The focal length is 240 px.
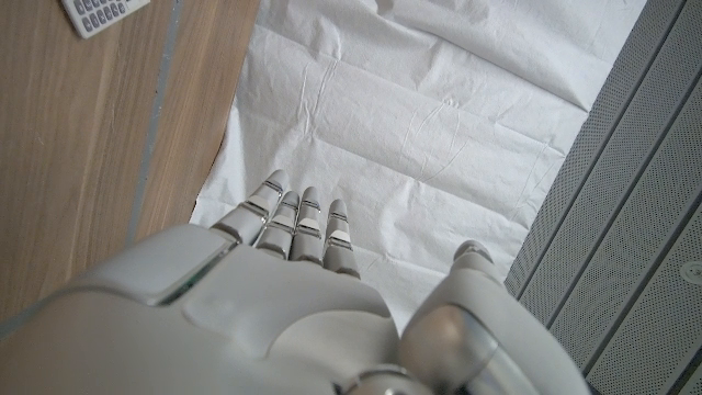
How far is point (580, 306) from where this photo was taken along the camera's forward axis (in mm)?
1125

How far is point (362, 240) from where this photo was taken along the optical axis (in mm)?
669

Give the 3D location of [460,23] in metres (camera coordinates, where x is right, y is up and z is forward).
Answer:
(0.261, 0.381, 0.558)

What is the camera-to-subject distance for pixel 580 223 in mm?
1241

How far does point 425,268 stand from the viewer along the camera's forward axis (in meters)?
0.709

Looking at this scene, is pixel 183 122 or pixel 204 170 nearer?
pixel 183 122

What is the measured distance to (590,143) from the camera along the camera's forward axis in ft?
4.249

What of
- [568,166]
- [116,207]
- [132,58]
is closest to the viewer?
[132,58]

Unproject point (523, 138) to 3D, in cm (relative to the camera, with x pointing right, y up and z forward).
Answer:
(47.7, 16.0, 65.3)

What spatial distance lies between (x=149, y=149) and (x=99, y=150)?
3.14 inches

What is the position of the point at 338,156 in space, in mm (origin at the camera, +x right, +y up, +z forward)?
(-20, 109, 611)

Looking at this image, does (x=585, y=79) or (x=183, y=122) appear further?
(x=585, y=79)

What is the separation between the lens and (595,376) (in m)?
0.996

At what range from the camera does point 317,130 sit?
0.590 metres

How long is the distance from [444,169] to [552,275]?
1123 mm

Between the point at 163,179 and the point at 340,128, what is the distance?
0.371 m

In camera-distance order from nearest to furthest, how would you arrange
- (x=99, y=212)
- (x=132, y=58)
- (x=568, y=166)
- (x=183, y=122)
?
(x=132, y=58)
(x=99, y=212)
(x=183, y=122)
(x=568, y=166)

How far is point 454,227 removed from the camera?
69.1 cm

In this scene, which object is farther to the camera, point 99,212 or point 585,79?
point 585,79

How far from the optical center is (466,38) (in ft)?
1.881

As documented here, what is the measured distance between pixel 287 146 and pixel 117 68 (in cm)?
35.1

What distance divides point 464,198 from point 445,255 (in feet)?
0.528

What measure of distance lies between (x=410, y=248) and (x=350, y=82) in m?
0.435
